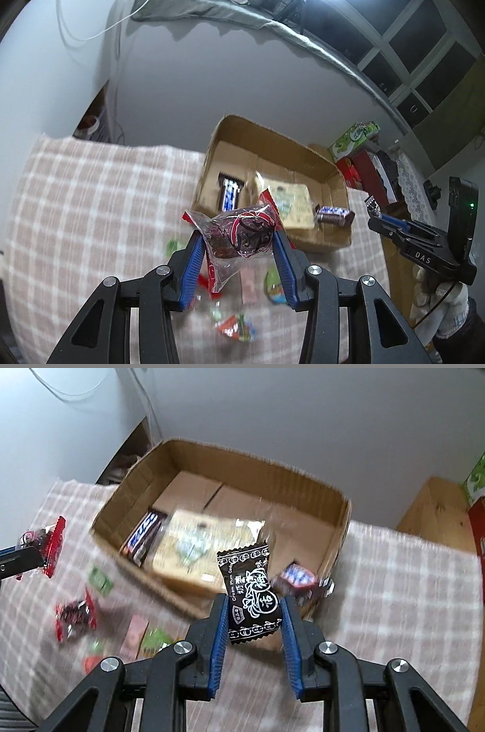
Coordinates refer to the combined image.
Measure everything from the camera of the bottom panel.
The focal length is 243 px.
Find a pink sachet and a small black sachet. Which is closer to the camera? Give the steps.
Pink sachet: pixel (135, 634), depth ≈ 24.1 cm
Small black sachet: pixel (251, 597), depth ≈ 11.4 cm
Compare the depths: 11.4 < 24.1
Answer: small black sachet
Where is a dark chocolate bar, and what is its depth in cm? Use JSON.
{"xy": [143, 535], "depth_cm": 27.0}
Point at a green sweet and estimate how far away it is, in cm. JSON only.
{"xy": [99, 581], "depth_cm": 27.7}
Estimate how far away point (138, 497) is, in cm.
30.0
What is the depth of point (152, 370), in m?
0.537
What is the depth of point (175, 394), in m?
0.612
